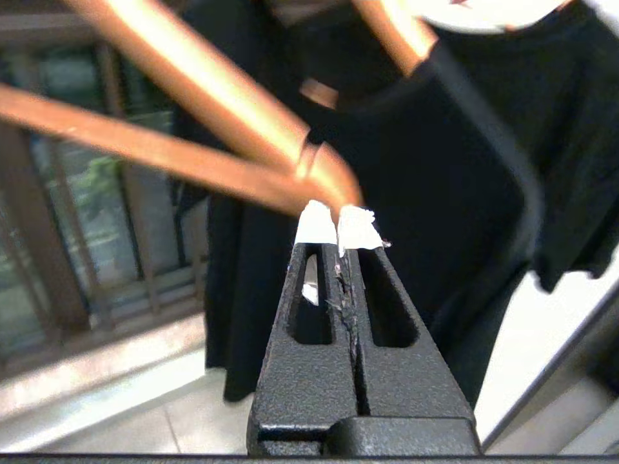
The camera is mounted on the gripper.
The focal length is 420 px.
Prompt: Please report the distance between the lens and pixel <165, 351>. Answer in inches. Digits only.
Response: 45.4

Prompt: What depth would a depth sensor at the camera report for pixel <53, 420>? Answer in inches. Digits only.
Response: 44.7

Prompt: Can you tell how far pixel <21, 196> is from the camera? Answer in inches. Digits only.
Response: 31.8

Prompt: Guess how far pixel <83, 358> is from the lens. Answer in inches. Digits only.
Response: 43.2

